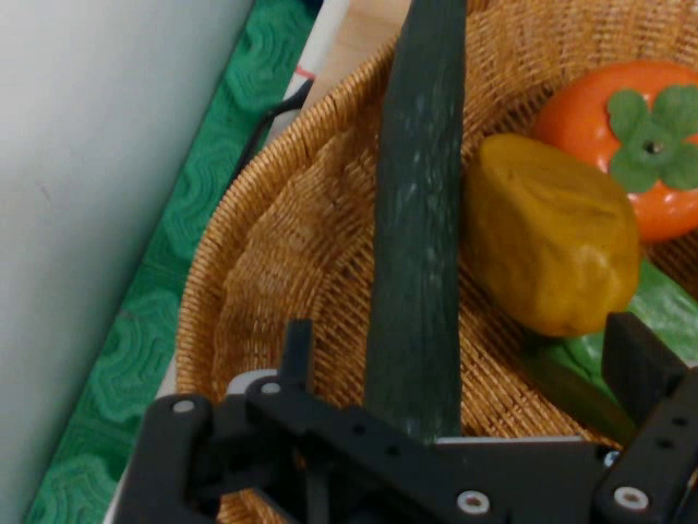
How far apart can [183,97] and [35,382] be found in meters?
0.276

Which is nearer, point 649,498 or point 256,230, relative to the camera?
point 649,498

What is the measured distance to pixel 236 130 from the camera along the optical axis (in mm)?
624

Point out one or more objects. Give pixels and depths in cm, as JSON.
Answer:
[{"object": "persimmon", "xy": [627, 147], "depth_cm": 28.3}, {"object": "yellow-brown fruit", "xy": [551, 234], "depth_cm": 23.9}]

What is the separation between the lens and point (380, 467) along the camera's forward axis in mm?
104

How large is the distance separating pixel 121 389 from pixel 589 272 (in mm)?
455

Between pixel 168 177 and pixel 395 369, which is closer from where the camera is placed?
pixel 395 369

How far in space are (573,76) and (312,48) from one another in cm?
15.3

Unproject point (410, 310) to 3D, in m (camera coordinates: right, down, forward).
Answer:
(0.023, 0.019, 0.253)

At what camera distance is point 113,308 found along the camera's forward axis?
1.995 feet

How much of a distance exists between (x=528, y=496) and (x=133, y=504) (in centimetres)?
6.1

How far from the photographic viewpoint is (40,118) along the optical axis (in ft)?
1.452

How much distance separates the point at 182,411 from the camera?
0.422ft

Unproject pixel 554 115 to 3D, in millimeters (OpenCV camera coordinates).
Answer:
(92, -66, 298)

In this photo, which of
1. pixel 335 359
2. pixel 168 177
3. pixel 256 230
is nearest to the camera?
pixel 256 230

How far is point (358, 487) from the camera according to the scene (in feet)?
0.361

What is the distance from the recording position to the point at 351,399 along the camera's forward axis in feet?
1.097

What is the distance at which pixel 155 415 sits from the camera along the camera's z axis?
12.7 cm
